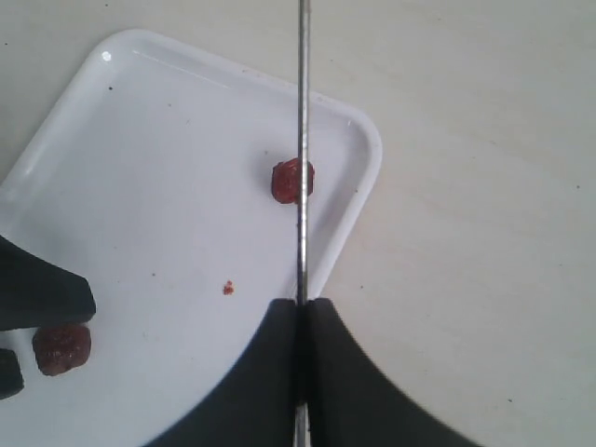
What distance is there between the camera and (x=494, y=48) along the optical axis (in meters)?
0.245

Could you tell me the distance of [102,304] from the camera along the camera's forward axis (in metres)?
0.237

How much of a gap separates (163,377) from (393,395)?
0.575 feet

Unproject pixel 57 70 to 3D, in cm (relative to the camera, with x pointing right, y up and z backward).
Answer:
(-15.0, 8.4, -29.0)

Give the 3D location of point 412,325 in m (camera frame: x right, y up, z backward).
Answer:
(0.053, -0.055, -0.211)

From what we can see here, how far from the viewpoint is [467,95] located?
9.44 inches

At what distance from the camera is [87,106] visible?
27.4cm

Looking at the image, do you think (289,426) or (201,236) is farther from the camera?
(201,236)

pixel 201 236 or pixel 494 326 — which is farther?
pixel 201 236

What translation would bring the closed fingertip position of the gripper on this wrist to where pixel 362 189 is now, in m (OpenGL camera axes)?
(0.031, 0.041, -0.105)

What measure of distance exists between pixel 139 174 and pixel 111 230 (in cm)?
3.4

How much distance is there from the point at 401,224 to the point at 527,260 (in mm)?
58

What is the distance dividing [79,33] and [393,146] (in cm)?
21.2

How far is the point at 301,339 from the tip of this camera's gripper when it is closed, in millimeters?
19

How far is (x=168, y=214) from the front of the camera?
0.246 meters

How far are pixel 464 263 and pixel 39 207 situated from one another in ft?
0.751

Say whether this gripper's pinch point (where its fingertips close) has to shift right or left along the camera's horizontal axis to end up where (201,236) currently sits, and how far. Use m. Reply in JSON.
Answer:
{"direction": "left", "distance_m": 0.051}

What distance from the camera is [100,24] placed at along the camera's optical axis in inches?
11.60

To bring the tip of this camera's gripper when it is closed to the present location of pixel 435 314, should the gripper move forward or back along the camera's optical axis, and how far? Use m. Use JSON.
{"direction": "forward", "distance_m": 0.091}

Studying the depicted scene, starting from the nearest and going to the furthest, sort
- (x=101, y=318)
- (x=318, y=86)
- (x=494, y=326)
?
(x=494, y=326)
(x=101, y=318)
(x=318, y=86)

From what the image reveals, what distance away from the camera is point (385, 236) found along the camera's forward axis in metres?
0.225

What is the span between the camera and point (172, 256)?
0.239 m

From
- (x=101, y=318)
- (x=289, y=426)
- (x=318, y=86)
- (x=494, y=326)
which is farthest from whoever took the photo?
(x=318, y=86)

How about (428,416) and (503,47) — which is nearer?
(428,416)

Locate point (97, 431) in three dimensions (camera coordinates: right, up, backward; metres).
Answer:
(-0.095, -0.108, -0.220)

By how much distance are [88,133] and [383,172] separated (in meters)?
0.171

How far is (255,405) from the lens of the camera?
71 millimetres
